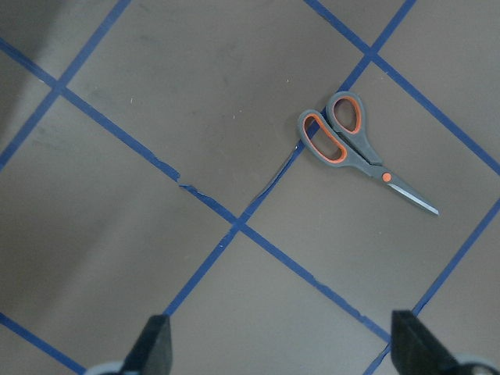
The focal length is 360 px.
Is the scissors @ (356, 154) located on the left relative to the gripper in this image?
no
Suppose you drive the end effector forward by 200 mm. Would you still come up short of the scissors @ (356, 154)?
yes
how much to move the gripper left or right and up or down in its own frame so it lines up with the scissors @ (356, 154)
right by 104 mm, up by 70 mm
